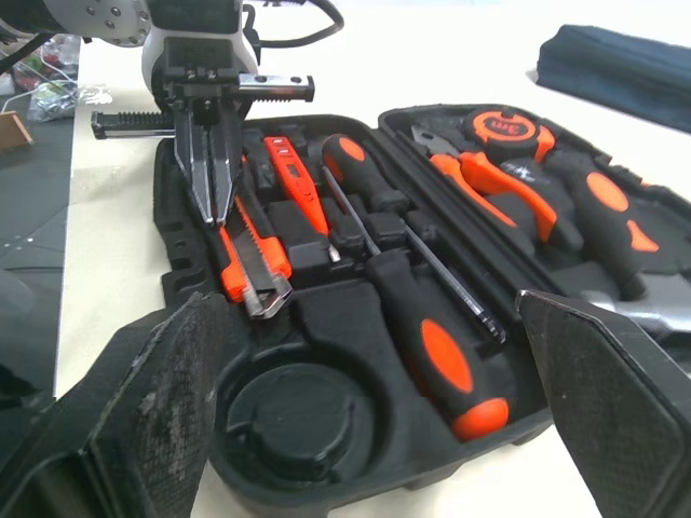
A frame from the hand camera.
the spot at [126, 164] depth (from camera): 29.1cm.
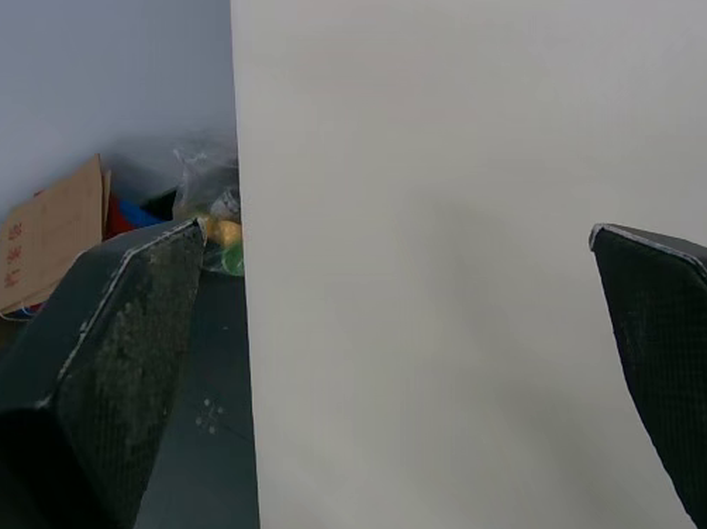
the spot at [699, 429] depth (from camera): 6.7cm.
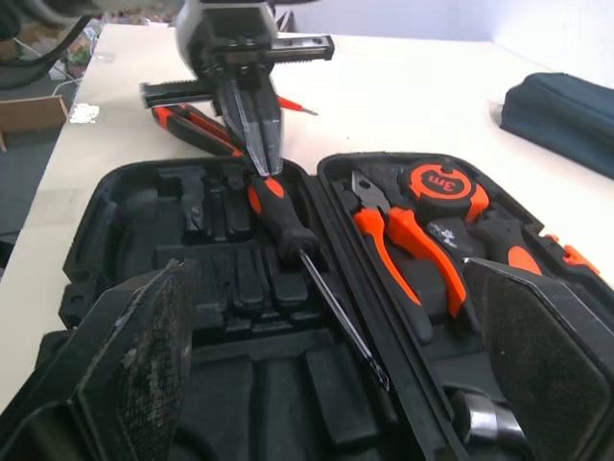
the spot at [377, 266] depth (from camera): 21.1cm.
